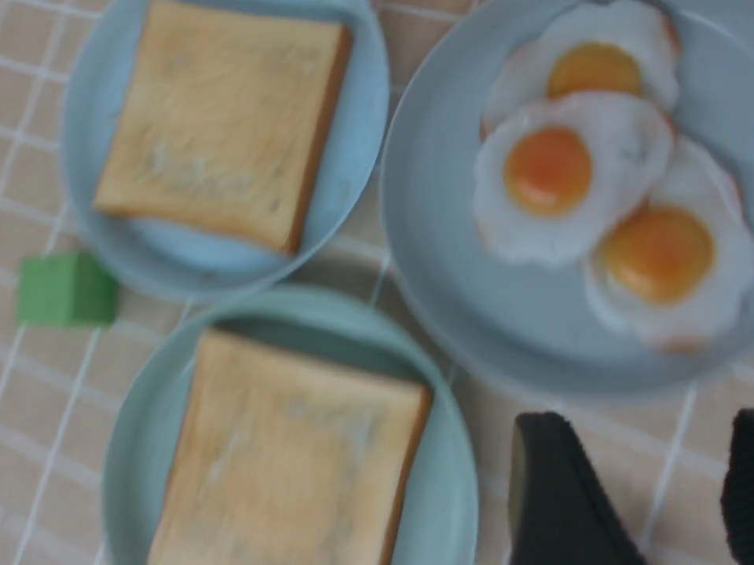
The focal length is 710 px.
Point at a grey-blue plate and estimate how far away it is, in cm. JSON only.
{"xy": [505, 315], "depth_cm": 32.1}
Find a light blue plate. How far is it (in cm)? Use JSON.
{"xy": [173, 261], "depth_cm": 37.7}
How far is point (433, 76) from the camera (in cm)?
33.4
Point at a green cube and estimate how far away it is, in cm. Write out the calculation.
Position in the image: (68, 287)
Endpoints: (67, 253), (67, 326)
Span in the image = 326 - 253 = 73 px
True span: about 3.7 cm
Depth = focal length * true span / span in the image = 710 * 3.7 / 73 = 36.0 cm
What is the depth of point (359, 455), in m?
0.316
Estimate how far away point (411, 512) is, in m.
0.323
